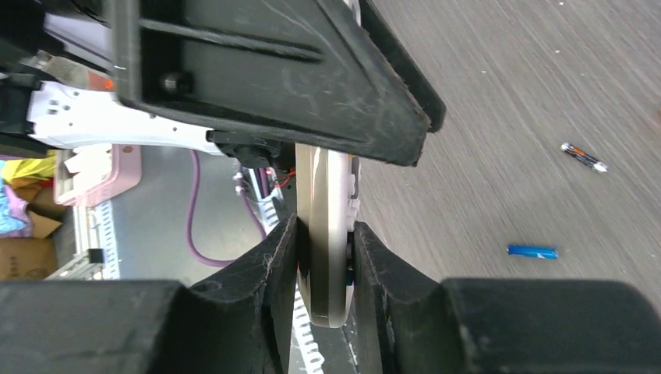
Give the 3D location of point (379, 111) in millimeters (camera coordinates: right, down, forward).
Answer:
(13, -21, 94)

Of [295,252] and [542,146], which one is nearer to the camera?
[295,252]

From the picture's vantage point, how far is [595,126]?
33.1 centimetres

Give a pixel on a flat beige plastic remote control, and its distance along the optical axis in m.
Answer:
(323,187), 0.117 m

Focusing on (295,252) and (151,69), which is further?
(295,252)

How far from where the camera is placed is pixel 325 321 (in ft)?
0.429

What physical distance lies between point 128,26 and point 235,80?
0.030 meters

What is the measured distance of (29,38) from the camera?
0.595 ft

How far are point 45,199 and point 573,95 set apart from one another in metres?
2.788

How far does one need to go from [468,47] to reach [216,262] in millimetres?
457

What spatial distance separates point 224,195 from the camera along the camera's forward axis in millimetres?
535

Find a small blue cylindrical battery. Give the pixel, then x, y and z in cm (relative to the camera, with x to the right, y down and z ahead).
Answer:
(533, 250), at (19.8, 6.1, 33.0)

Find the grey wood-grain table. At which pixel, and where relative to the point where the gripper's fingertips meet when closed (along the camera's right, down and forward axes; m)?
(498,93), offset (0.190, -0.124, 0.228)

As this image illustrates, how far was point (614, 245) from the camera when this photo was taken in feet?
1.012

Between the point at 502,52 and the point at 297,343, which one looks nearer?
the point at 502,52

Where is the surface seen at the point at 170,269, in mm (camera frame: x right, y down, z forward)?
(-272, 137, 563)

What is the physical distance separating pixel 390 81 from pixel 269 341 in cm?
7.3

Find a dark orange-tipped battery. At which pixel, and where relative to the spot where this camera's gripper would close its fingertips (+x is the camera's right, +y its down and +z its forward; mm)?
(582, 157), offset (247, -47, 176)

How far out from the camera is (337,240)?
0.122 m

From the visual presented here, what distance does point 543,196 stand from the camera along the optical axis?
341 millimetres

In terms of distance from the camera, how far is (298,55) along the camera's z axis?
9.4 cm
